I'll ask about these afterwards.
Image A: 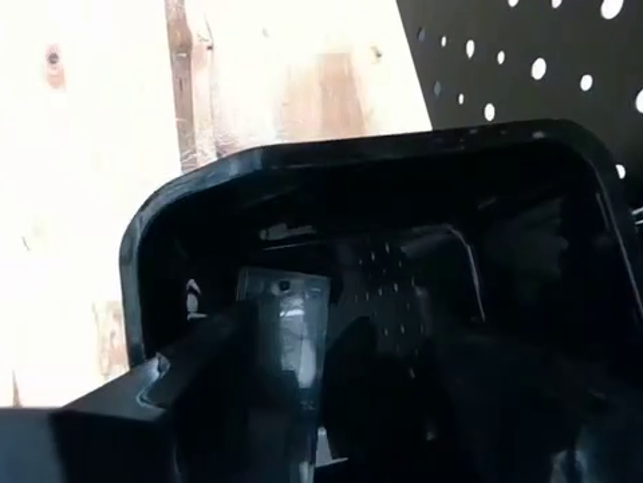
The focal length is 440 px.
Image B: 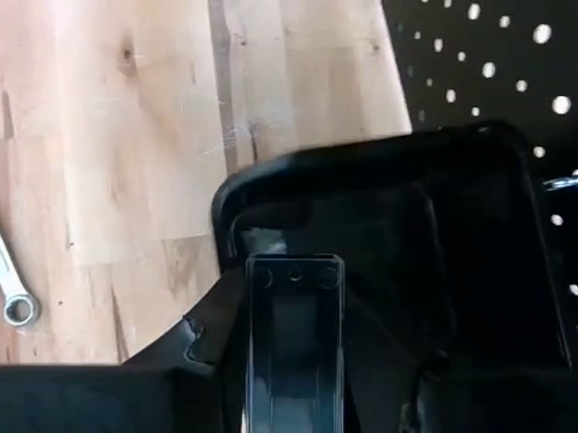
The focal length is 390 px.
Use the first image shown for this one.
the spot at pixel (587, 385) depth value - 66 mm.
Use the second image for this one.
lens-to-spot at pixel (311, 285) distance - 92 mm.
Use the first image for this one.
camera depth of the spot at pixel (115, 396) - 58 mm.
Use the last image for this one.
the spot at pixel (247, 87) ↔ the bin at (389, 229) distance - 116 mm.
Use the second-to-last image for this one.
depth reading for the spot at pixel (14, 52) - 185 mm.
